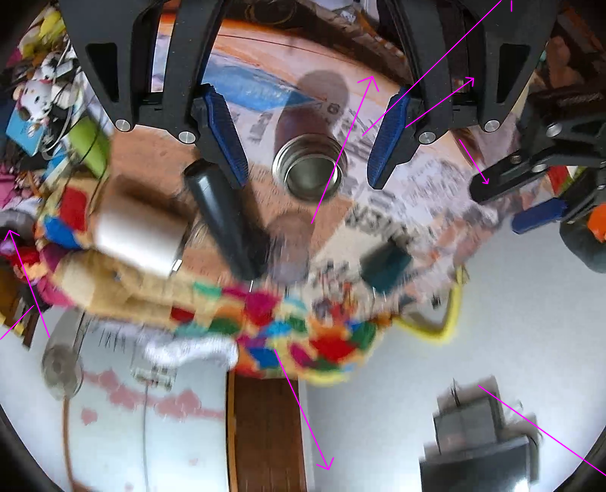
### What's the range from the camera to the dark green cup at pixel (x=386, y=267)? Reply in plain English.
Roughly 15.1 inches.

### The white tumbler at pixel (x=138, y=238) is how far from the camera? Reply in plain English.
The white tumbler at pixel (x=138, y=238) sits about 9.6 inches away.

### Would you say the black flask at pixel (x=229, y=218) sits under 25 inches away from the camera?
Yes.

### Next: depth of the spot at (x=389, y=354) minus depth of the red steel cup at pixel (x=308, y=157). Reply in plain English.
Roughly 55.5 inches farther from the camera.

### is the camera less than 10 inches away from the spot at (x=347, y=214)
No.

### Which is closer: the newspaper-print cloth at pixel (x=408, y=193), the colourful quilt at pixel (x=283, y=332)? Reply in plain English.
It looks like the newspaper-print cloth is nearer.

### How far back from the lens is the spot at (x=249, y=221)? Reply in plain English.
Approximately 11.8 inches.

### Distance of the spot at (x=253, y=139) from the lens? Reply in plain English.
Looks like 10.0 inches.

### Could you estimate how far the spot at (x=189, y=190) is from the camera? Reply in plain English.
About 9.1 inches from the camera.

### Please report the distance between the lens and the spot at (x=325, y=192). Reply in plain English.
Its depth is about 7.0 inches.

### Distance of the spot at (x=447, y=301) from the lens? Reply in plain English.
Looks like 49.1 inches.

